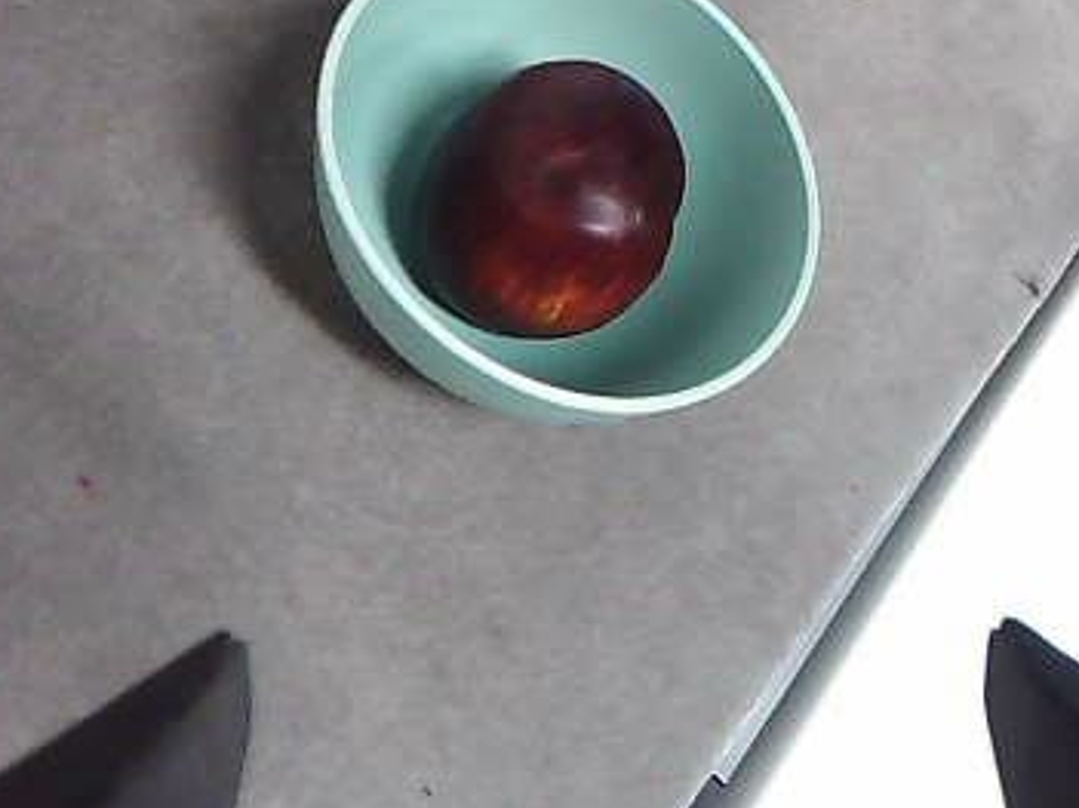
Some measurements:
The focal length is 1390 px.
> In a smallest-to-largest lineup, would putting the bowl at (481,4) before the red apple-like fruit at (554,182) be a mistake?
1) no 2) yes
2
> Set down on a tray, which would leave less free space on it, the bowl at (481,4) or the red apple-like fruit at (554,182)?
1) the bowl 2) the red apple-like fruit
1
